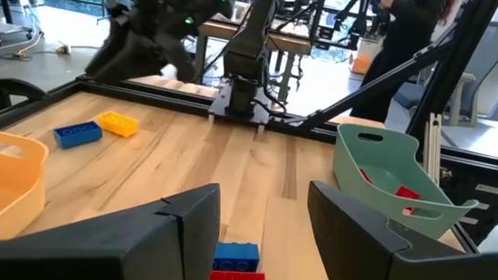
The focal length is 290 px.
Of the point at (67, 44) and the yellow block at (116, 122), which sits deeper in the scene? Format: JSON
Answer: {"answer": "point at (67, 44)"}
Check: the point at (26, 96) nearer than 30 centimeters to camera? Format: JSON
Answer: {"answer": false}
Tell me the distance from the camera to the point at (341, 158). Measure in cm. Format: JSON
Answer: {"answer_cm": 47.2}
Which object has the greater depth, the point at (278, 33) or the point at (363, 143)? Format: JSON
Answer: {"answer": "point at (278, 33)"}
